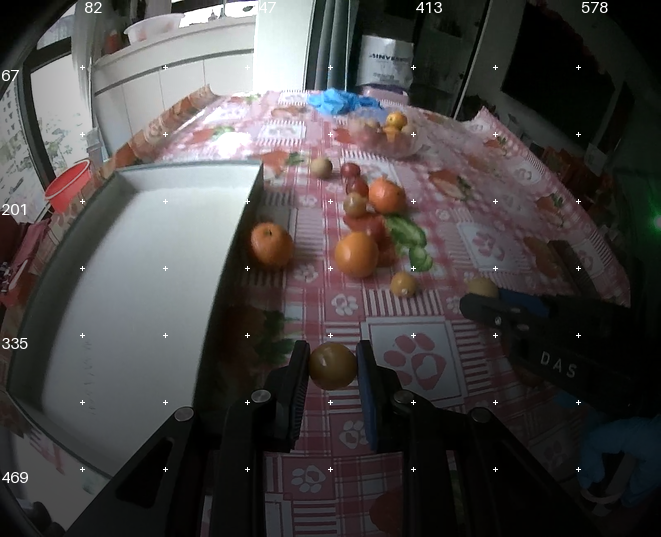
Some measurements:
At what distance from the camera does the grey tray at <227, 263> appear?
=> Around 17 centimetres
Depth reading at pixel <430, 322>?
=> Around 19 centimetres
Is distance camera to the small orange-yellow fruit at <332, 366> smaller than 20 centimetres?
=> Yes
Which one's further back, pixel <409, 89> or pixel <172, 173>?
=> Pixel <409, 89>
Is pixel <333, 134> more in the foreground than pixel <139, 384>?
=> No
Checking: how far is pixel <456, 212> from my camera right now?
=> Around 29 centimetres
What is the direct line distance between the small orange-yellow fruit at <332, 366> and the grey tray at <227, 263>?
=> Around 10 centimetres
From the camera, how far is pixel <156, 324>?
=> Around 16 centimetres
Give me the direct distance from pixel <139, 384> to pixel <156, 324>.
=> Around 5 centimetres
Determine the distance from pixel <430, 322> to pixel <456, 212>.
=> Around 17 centimetres
